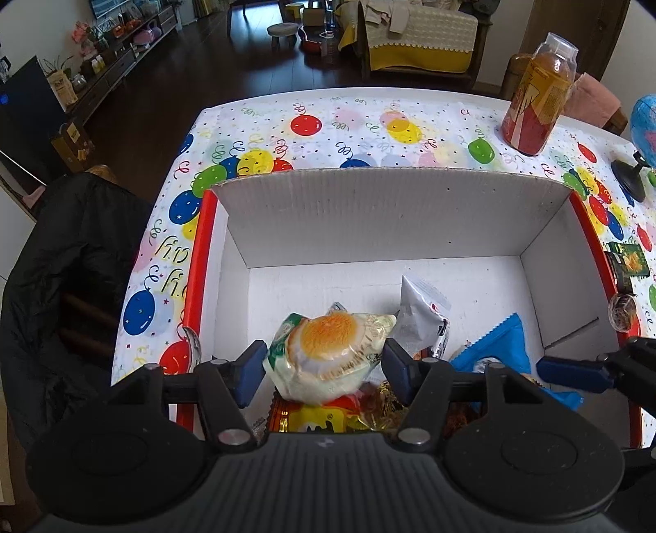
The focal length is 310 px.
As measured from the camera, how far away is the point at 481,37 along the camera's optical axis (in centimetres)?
130.4

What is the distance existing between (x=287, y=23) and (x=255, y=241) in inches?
110.68

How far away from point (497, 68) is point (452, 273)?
7.240 feet

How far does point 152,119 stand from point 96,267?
1848 mm

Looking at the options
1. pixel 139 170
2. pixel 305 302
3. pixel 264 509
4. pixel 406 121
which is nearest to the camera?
pixel 264 509

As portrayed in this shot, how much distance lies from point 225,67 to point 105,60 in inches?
46.41

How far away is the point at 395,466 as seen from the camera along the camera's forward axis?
1.98 inches

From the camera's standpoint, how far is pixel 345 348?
134 millimetres

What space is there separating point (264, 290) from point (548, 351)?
0.268 meters

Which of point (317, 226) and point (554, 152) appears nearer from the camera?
point (317, 226)

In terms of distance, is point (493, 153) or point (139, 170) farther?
point (139, 170)

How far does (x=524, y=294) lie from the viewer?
0.255 m

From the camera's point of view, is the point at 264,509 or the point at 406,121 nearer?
the point at 264,509

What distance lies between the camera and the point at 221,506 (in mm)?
39

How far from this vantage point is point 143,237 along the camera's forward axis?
0.973ft

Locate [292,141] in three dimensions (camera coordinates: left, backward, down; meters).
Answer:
(0.041, -0.357, -0.164)

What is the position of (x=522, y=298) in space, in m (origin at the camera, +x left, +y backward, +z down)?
(-0.193, -0.253, 0.024)

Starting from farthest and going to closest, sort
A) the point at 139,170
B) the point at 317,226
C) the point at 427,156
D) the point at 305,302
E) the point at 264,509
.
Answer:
1. the point at 139,170
2. the point at 427,156
3. the point at 305,302
4. the point at 317,226
5. the point at 264,509

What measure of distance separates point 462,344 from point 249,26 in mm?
3660

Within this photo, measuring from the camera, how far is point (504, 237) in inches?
9.60

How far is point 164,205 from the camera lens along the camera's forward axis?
0.315m

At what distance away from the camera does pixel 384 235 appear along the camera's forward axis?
0.241m

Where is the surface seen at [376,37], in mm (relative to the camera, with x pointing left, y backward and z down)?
(-297, -1368, -1354)
